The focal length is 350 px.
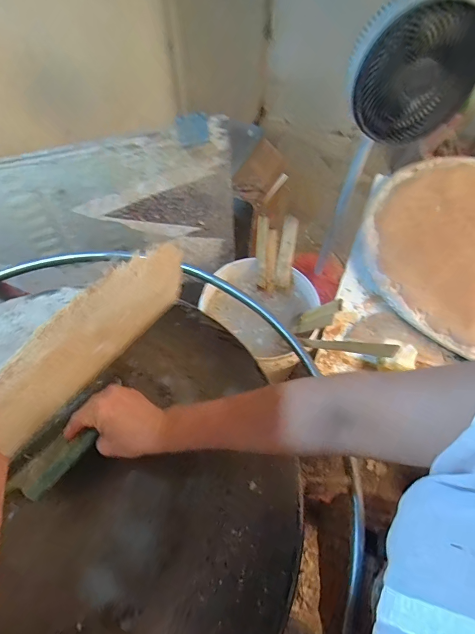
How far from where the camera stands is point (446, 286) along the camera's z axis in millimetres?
836

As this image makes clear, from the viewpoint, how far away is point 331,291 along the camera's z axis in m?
1.582

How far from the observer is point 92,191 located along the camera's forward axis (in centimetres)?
75.1

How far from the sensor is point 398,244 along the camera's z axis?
89.0 cm

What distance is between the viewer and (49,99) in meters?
0.847

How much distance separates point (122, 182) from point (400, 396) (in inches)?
27.68

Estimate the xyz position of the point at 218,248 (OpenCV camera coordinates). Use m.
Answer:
(-0.055, -0.197, 1.003)

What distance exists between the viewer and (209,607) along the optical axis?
1.330 feet

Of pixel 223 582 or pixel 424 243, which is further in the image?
pixel 424 243

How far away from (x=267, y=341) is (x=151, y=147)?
50.2 centimetres

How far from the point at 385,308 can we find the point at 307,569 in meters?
0.897

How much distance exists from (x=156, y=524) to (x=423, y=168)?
1.122m

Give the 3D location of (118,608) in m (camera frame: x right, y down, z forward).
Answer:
(-0.140, 0.341, 0.406)

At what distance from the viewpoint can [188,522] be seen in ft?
1.465

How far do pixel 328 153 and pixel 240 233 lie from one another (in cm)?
119.5

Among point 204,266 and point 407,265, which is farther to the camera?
point 204,266

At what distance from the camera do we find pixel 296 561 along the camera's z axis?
430 mm

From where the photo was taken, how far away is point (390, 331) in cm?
80.5

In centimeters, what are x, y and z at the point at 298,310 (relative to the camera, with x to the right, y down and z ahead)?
(15.0, -1.6, 86.1)

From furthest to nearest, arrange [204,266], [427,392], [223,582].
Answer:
[204,266], [223,582], [427,392]

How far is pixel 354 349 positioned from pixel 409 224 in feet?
1.539

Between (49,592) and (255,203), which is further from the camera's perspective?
(255,203)

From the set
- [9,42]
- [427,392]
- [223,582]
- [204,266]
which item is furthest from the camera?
[204,266]
